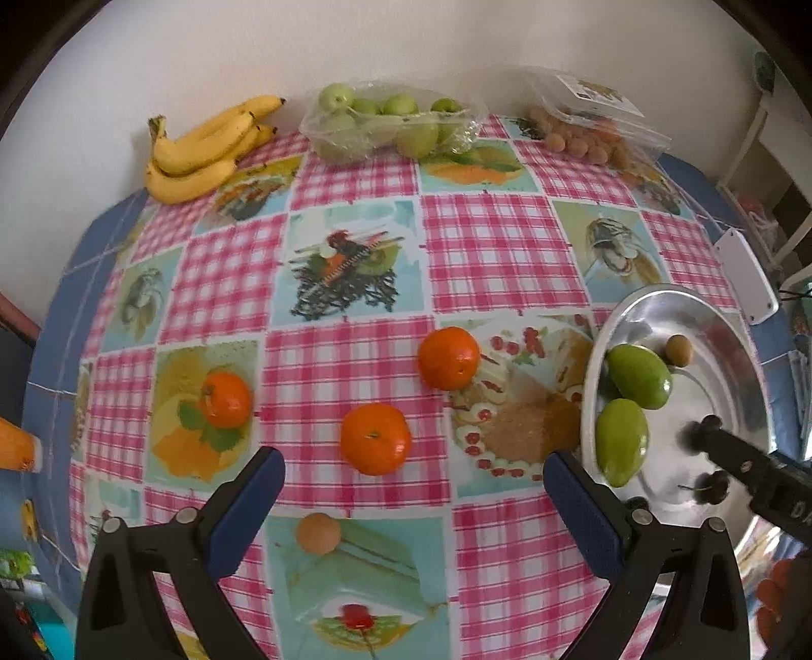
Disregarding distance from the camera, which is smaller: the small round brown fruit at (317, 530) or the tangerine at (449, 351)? small round brown fruit
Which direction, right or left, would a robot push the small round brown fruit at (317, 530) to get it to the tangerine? right
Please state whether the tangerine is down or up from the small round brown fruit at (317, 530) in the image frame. up
